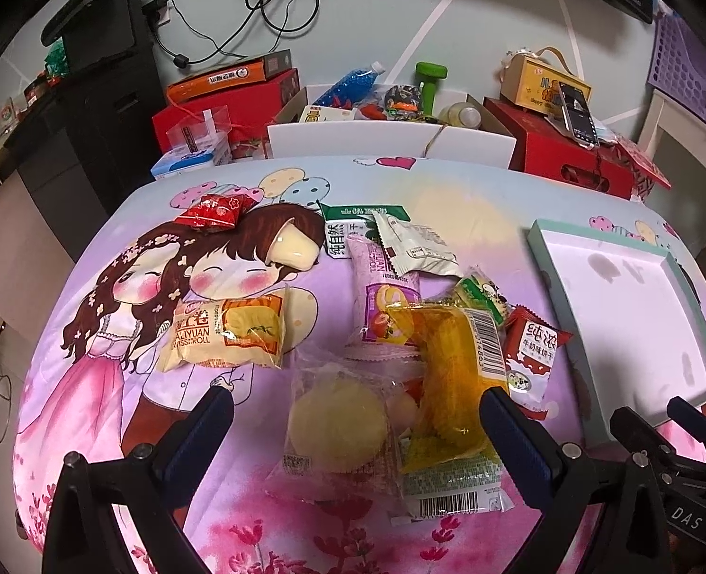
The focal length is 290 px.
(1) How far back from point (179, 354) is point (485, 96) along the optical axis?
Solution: Point (485, 96) is farther by 398mm.
